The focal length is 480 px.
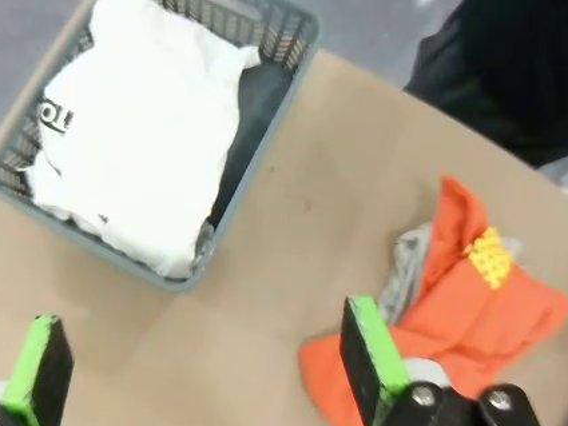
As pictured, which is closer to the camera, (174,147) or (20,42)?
(174,147)

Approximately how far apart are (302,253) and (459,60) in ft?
1.48

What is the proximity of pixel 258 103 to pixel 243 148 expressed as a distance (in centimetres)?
5.9

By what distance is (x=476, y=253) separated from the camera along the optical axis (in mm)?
472

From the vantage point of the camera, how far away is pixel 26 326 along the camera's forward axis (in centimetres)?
48.4

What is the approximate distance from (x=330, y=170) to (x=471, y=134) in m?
0.20

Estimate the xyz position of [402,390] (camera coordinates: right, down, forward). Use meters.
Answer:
(0.027, 0.039, 0.101)

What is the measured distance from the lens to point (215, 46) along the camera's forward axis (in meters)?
0.55

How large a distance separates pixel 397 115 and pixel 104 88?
34.9cm

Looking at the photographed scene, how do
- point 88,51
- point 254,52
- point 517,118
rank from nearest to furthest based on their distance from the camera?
point 88,51
point 254,52
point 517,118

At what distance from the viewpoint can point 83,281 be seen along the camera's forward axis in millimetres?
502

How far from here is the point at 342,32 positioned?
1574 mm

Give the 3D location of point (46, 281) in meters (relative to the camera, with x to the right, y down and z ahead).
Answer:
(-0.263, 0.079, 0.496)

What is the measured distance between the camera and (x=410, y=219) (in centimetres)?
56.7

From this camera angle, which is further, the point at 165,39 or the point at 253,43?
the point at 253,43

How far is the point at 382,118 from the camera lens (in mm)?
583

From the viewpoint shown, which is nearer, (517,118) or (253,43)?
(253,43)

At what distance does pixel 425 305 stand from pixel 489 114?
42.7 centimetres

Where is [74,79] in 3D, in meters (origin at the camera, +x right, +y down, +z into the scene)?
(-0.193, -0.124, 0.411)

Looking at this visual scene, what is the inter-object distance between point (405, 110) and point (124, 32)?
34.6 cm

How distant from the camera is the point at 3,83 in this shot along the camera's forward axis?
1372 millimetres

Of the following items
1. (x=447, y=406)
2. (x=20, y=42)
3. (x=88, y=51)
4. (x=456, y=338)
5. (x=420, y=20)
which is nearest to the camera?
(x=447, y=406)

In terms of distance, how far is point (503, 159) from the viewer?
599 mm
